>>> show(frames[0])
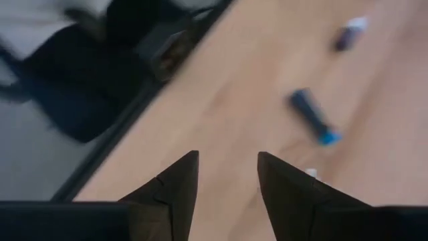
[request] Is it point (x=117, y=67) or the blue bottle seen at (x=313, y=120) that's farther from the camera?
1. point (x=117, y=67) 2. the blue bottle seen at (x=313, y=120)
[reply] 1. point (x=117, y=67)
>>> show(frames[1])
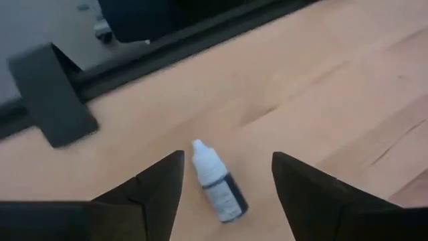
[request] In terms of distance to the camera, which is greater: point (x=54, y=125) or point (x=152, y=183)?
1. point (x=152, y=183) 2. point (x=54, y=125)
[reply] 2. point (x=54, y=125)
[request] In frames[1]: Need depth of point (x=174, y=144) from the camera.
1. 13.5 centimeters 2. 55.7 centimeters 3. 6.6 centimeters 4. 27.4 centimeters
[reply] 1. 13.5 centimeters
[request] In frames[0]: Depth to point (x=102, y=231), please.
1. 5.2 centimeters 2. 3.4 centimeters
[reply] 2. 3.4 centimeters
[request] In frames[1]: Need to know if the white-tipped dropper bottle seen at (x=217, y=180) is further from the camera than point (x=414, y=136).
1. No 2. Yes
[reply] 1. No
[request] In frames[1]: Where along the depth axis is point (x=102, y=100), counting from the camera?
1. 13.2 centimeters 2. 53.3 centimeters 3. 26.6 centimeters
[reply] 1. 13.2 centimeters
